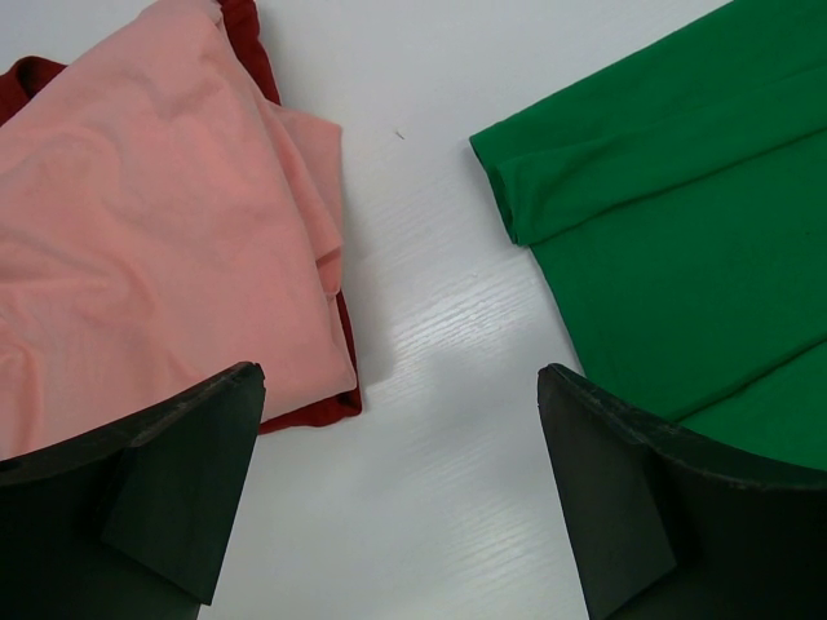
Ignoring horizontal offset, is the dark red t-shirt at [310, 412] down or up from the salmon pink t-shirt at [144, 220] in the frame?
Down
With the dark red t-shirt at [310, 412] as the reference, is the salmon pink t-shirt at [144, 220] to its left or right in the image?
Left
